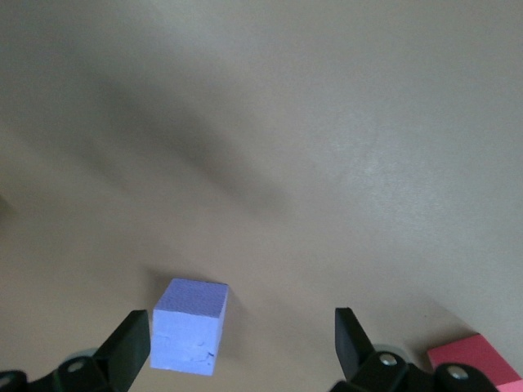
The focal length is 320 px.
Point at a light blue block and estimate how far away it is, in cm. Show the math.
Location: (189, 310)
Opposite edges: (181, 370), (193, 281)
Span in pixels = √((193 - 181)² + (370 - 281)²) = 90 px
True span ≈ 8.2 cm
Depth = focal length × true span / span in pixels = 320 × 8.2 / 90 = 29.2 cm
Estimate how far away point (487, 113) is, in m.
0.281
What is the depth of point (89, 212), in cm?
31.6
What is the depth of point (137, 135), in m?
0.297
